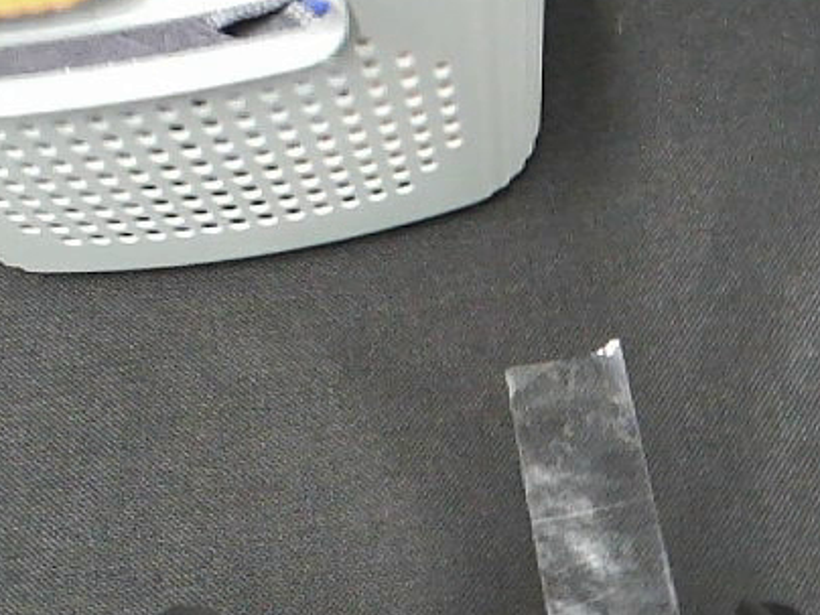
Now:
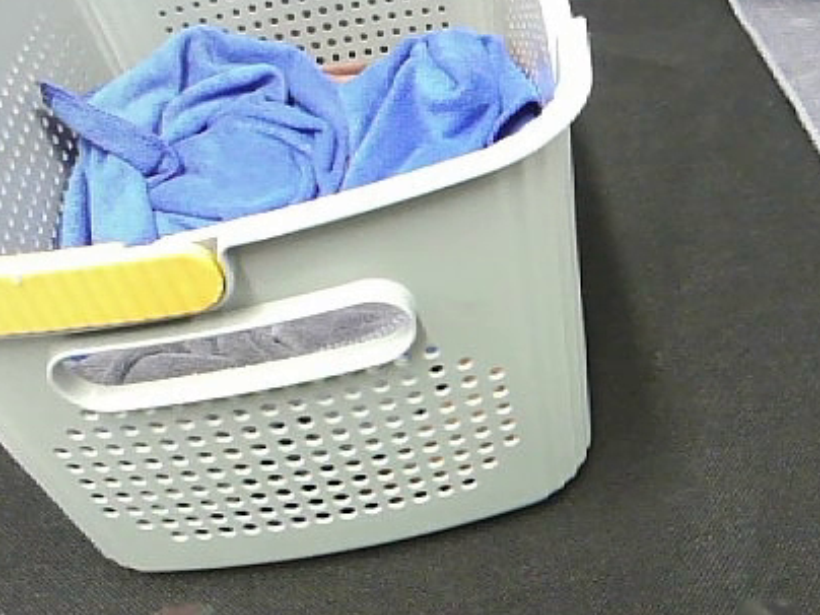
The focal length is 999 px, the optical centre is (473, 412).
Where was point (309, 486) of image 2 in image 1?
[220, 192]
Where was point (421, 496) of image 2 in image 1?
[349, 200]
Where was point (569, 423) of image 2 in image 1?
[520, 118]
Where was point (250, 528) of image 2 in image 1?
[154, 234]
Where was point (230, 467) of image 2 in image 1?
[124, 173]
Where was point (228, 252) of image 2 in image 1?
out of view
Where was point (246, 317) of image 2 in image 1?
[126, 7]
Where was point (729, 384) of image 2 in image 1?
[697, 57]
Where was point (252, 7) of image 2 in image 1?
out of view
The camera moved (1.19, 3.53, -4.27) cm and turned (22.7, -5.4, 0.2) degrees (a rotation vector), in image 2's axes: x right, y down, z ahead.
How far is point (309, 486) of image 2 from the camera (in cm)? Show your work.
Same point in image 1: (220, 192)
Lens distortion: small
With the camera's turn undone = (220, 192) rotated by (-22.7, 5.4, -0.2) degrees = (321, 595)
Parallax in y = 595 - 486 = 109 px
Pixels from centre = 595 - 412 = 183 px
Depth = (focal length * move down - pixels from centre * move ahead) / parallax = (999 * 3.53 - 183 * (-4.27)) / 109 = (3526.47 - (-781.41)) / 109 = 4307.88 / 109 = 39.5 cm
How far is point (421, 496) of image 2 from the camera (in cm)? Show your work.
Same point in image 1: (349, 200)
Lens distortion: small
With the camera's turn undone = (349, 200) rotated by (-22.7, 5.4, -0.2) degrees = (445, 602)
Parallax in y = 602 - 496 = 106 px
Pixels from centre = 602 - 412 = 190 px
Depth = (focal length * move down - pixels from centre * move ahead) / parallax = (999 * 3.53 - 190 * (-4.27)) / 106 = (3526.47 - (-811.3)) / 106 = 4337.77 / 106 = 40.9 cm
